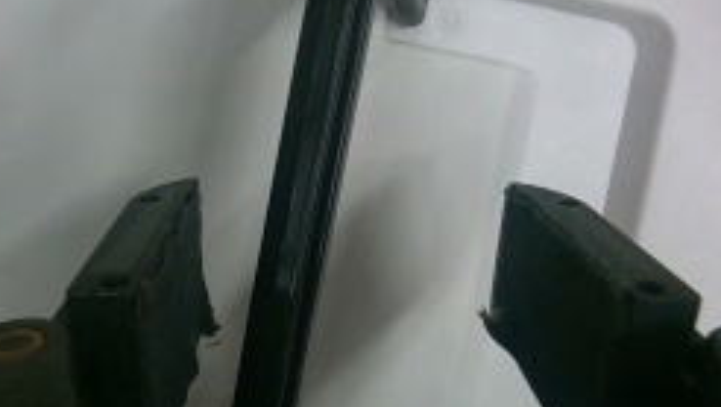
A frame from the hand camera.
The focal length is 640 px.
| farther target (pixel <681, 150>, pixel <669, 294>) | Pixel <681, 150>. |
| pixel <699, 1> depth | 15.5 centimeters. |
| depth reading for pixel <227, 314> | 13.8 centimeters. |
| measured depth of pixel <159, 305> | 7.7 centimeters. |
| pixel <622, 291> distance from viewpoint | 7.5 centimeters. |
